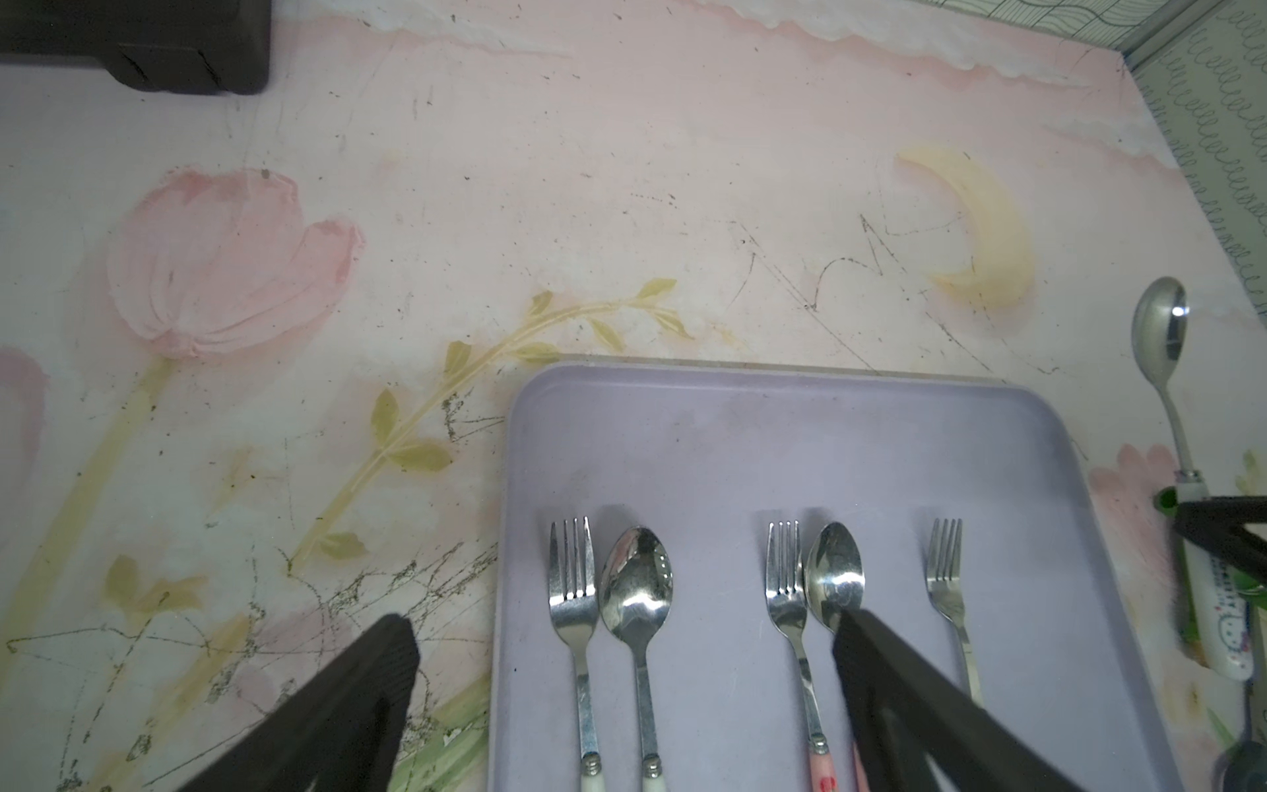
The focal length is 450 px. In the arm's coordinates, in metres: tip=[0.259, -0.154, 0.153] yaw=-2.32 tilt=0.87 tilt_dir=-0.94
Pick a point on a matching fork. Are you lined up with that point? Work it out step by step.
Matching fork: pixel (574, 587)
Where the gripper would land if it went straight down: (566, 605)
Offset right in the picture ≈ 0.002 m
Offset up in the picture ≈ 0.008 m
Picture right, in the arm's axes = (cos(yaw), sin(yaw)) = (cos(-2.32), sin(-2.32)) = (-0.681, -0.732)
Picture up, in the arm's axes = (-sin(yaw), cos(yaw)) = (0.732, -0.681)
Move = offset right × picture right + offset up × picture up = 0.002 × (-0.681, -0.732) + 0.008 × (0.732, -0.681) = (0.004, -0.007) m
Target = tip + move = (0.259, -0.154) + (0.004, -0.007) = (0.263, -0.161) m
Length of the move = √(0.004² + (-0.007)²) = 0.008 m
Lined up (within 0.02 m)? 0.008 < 0.02, so yes
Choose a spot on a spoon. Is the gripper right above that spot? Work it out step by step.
Spoon: pixel (635, 589)
Where the gripper would land if it went straight down: (566, 605)
Offset right in the picture ≈ 0.031 m
Offset up in the picture ≈ 0.007 m
Picture right, in the arm's axes = (cos(yaw), sin(yaw)) = (cos(-2.32), sin(-2.32)) = (-0.681, -0.732)
Picture up, in the arm's axes = (-sin(yaw), cos(yaw)) = (0.732, -0.681)
Move = offset right × picture right + offset up × picture up = 0.031 × (-0.681, -0.732) + 0.007 × (0.732, -0.681) = (-0.016, -0.027) m
Target = tip + move = (0.259, -0.154) + (-0.016, -0.027) = (0.243, -0.181) m
Length of the move = √((-0.016)² + (-0.027)²) = 0.031 m
Lined up (within 0.02 m)? 0.031 ≥ 0.02, so no
